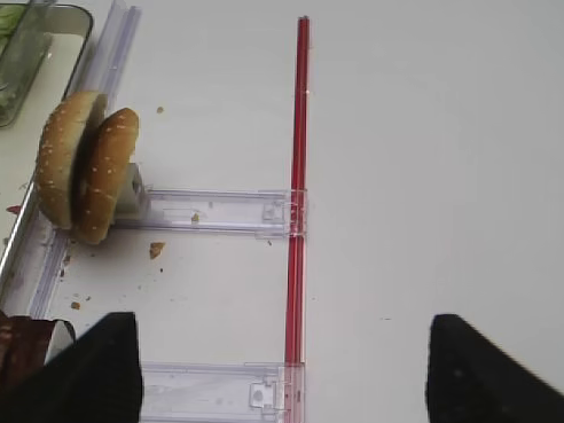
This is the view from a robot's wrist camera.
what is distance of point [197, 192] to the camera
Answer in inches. 16.5in
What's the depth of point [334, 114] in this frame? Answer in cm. 47.0cm
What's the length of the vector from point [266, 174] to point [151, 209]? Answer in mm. 90mm
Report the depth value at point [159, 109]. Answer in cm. 46.9cm
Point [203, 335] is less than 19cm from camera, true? no
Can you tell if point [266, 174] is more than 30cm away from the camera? yes
